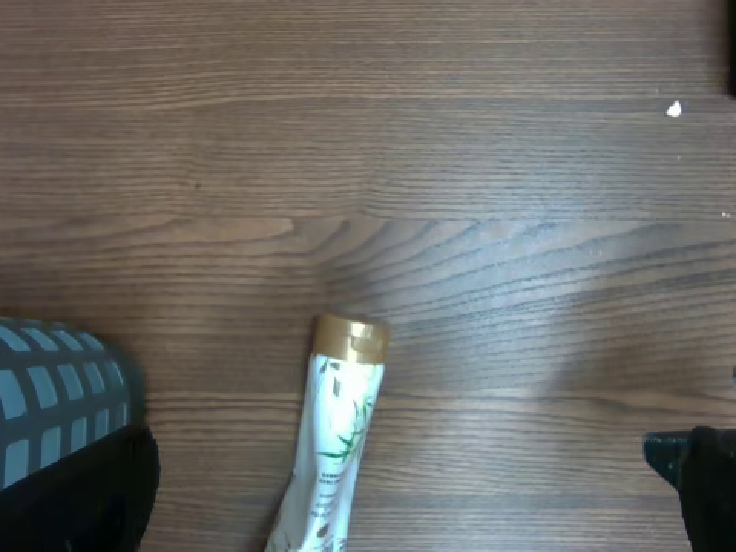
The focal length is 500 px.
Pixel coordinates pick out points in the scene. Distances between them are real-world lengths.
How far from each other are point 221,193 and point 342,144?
9.3 centimetres

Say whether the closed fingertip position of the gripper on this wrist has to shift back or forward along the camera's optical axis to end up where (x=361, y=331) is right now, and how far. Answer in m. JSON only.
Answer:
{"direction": "forward", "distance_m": 0.211}

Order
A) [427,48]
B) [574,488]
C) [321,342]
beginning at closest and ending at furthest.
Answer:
[321,342] → [574,488] → [427,48]

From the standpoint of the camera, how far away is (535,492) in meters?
0.335

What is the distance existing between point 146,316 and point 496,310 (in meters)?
0.245

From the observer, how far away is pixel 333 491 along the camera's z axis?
0.986ft

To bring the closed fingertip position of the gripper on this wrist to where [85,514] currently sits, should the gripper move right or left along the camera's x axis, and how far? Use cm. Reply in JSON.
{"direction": "left", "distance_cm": 5.3}

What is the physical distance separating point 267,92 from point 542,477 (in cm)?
33.6

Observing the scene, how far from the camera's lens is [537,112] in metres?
0.351

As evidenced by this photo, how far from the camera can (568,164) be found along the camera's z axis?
34.7cm

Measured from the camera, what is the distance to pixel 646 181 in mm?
342

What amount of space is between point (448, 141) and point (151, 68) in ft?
0.729

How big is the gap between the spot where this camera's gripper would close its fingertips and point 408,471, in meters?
0.268

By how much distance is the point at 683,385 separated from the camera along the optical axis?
33.1 centimetres

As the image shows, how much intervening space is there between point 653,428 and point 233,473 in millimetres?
295

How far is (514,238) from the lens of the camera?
0.347 m

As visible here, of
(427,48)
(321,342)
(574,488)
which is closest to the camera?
(321,342)

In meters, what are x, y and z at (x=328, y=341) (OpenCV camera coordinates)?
(-0.023, 0.040, 0.309)

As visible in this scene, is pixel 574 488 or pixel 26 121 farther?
pixel 26 121

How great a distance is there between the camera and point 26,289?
37.1cm

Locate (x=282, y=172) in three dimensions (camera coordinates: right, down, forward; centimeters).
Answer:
(-6.0, -7.4, 36.3)

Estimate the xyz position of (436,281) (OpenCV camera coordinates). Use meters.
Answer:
(0.049, 0.004, 0.349)

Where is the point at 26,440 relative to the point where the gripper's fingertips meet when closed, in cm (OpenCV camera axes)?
(-15.1, 3.5, 12.7)

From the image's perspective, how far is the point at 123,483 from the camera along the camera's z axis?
91 mm

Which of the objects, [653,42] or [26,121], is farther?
[26,121]

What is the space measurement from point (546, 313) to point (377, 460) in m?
0.156

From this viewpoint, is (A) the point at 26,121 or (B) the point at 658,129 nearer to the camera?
(B) the point at 658,129
